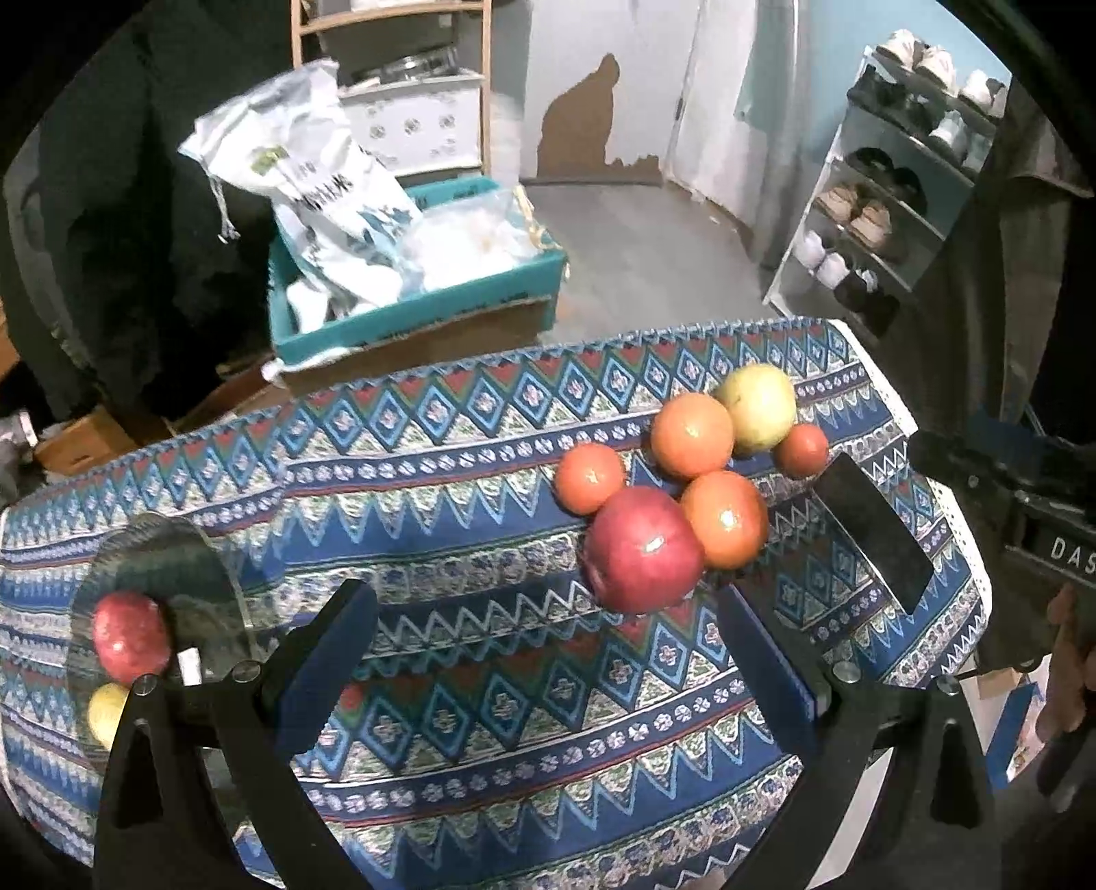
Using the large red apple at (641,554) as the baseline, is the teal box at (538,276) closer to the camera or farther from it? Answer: farther
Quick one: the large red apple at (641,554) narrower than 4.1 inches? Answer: yes
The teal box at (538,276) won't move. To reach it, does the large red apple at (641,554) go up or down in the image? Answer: up
